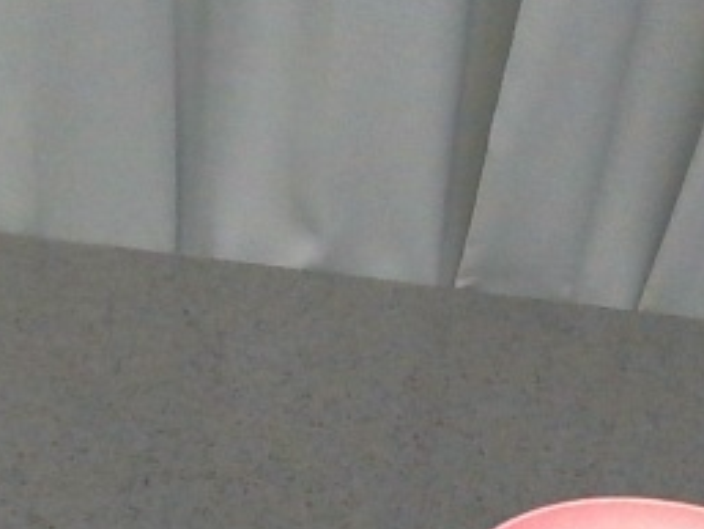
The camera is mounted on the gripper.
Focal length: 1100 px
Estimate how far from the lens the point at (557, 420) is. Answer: 63.9 centimetres
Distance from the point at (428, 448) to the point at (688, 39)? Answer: 30.0 centimetres
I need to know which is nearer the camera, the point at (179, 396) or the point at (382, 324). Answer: the point at (179, 396)
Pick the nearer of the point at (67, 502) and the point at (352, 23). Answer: the point at (67, 502)
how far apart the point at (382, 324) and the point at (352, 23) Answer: 19.2 centimetres
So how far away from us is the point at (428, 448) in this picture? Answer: 60.4 centimetres
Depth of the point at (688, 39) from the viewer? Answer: 69.7 centimetres
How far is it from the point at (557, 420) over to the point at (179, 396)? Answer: 22.0 centimetres
